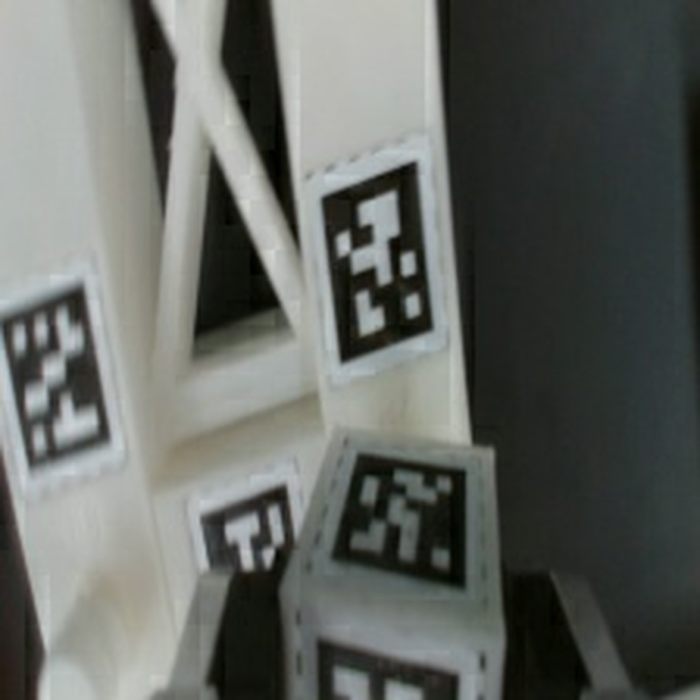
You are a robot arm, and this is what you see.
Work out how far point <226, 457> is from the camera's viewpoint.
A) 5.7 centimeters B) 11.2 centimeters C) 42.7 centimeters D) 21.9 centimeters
B
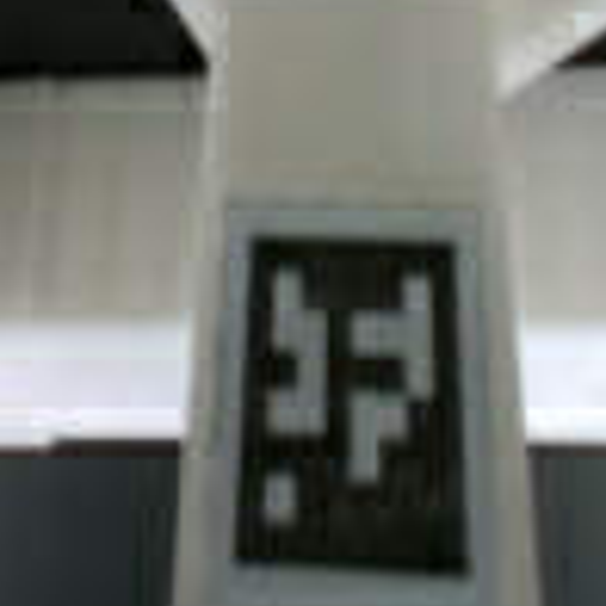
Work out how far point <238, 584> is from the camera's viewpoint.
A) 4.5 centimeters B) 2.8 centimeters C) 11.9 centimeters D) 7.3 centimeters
D
